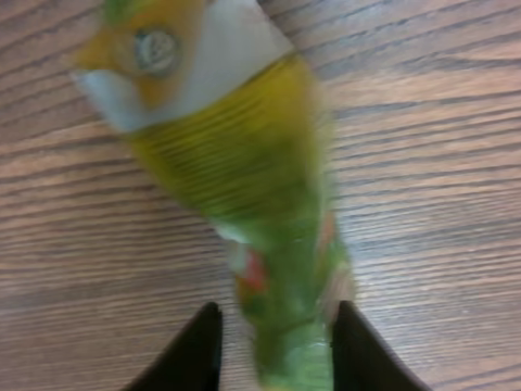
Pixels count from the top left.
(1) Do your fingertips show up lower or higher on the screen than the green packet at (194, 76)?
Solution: lower
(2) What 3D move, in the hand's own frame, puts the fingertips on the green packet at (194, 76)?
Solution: 0.017 m left / 0.061 m up / 0.015 m forward
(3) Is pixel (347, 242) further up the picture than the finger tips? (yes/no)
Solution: yes
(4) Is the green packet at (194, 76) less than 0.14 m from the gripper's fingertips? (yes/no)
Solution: yes
